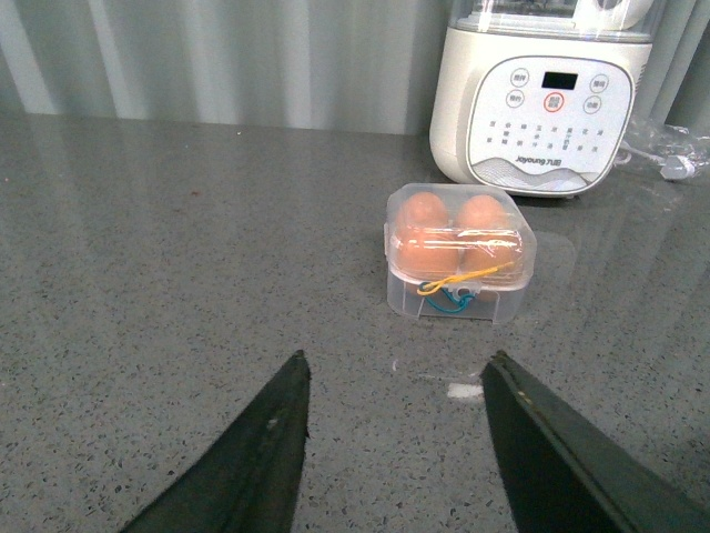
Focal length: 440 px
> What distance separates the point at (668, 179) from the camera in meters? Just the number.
0.591
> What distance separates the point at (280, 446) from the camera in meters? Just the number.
0.073
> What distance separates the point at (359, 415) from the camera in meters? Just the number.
0.239
